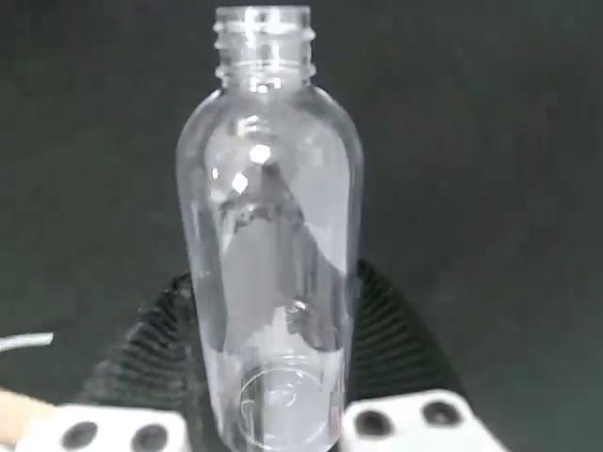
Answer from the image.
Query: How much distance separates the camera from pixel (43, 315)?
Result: about 0.196 m
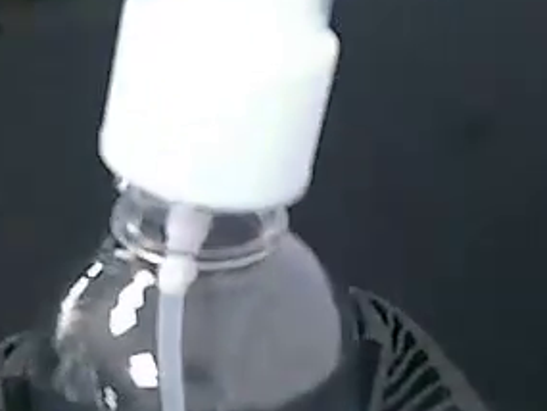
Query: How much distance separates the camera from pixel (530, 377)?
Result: about 0.253 m
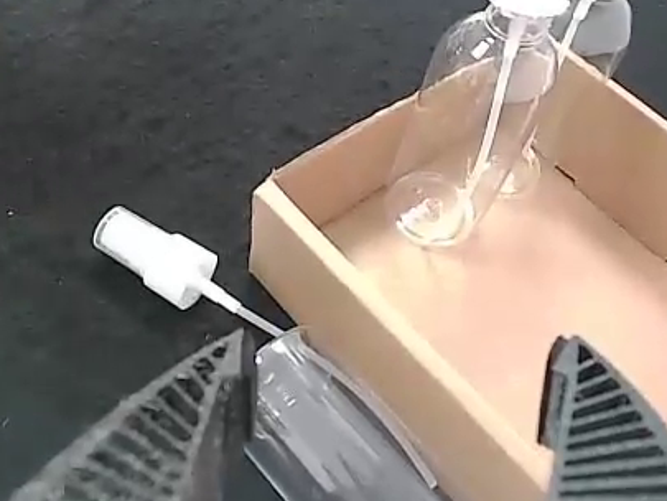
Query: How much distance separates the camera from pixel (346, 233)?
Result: about 0.300 m
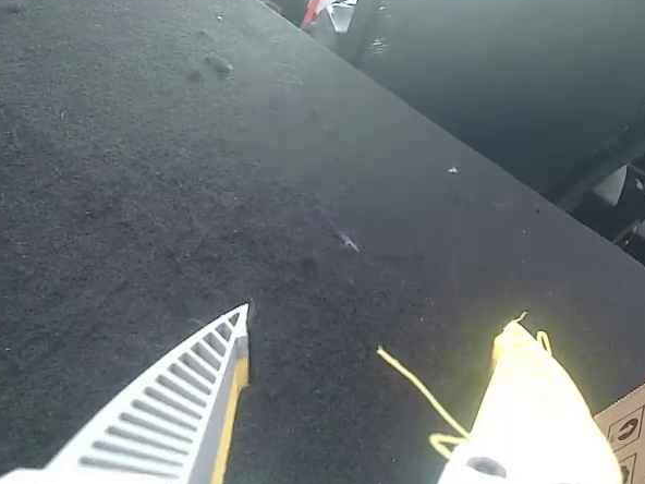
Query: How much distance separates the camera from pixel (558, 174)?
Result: about 0.637 m
